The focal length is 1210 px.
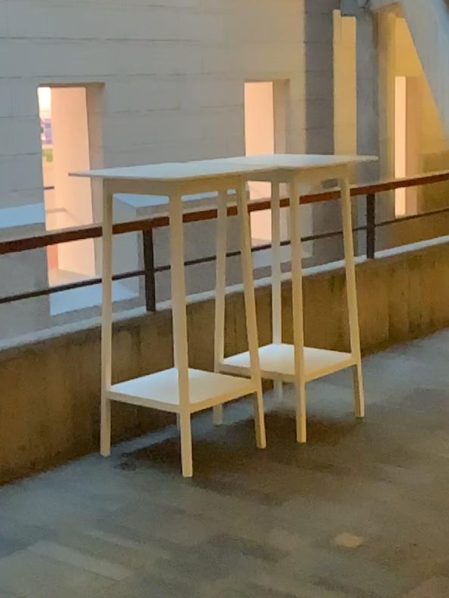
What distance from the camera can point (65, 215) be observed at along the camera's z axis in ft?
15.5

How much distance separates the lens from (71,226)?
472cm

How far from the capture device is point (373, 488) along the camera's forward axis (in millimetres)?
4520

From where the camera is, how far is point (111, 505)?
4.47m

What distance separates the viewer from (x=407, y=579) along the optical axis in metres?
3.71

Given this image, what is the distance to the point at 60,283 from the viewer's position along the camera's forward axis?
4.79 meters

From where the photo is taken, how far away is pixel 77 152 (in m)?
4.72
